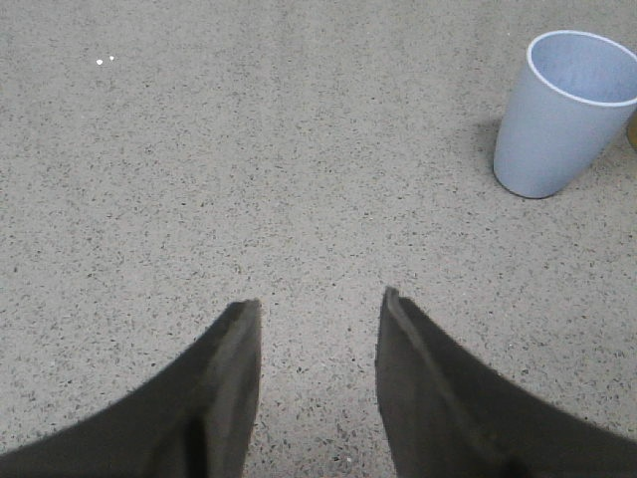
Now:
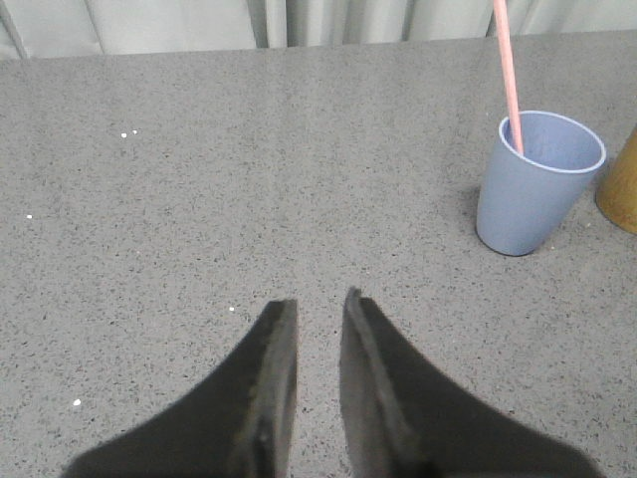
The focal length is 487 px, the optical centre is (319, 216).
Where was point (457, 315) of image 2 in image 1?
[468, 265]
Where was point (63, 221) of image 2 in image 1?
[33, 161]
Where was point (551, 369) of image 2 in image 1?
[570, 325]
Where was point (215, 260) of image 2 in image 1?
[202, 205]
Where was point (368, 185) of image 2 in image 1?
[373, 118]
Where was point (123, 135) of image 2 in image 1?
[99, 62]
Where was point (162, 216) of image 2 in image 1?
[143, 155]
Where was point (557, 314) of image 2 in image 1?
[579, 263]
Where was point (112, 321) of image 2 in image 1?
[90, 273]
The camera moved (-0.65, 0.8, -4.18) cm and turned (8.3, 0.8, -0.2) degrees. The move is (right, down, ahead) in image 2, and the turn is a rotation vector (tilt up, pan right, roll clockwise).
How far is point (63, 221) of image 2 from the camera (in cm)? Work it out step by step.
Same point in image 1: (33, 161)
Lens distortion: small
Without the rotation = (33, 161) rotated by (-8.3, -0.8, 0.2) degrees = (26, 231)
Parallax in x = 26 − 63 = -37 px
Pixels from centre = 26 − 319 = -293 px
Depth = (focal length × move right − pixels from centre × move ahead) ÷ parallax = (487 × (-0.65) − (-293) × (-4.18)) ÷ (-37) = (-316.55 − 1224.74) ÷ (-37) = -1541.29 ÷ (-37) = 41.7 cm
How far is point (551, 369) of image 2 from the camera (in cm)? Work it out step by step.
Same point in image 1: (570, 325)
Lens distortion: small
Without the rotation = (570, 325) rotated by (-8.3, -0.8, 0.2) degrees = (572, 402)
Parallax in y = 402 − 369 = 33 px
Pixels from centre = 402 − 216 = 186 px
Depth = (focal length × move down − pixels from centre × move ahead) ÷ parallax = (487 × 0.8 − 186 × (-4.18)) ÷ 33 = (389.6 − (-777.48)) ÷ 33 = 1167.08 ÷ 33 = 35.4 cm
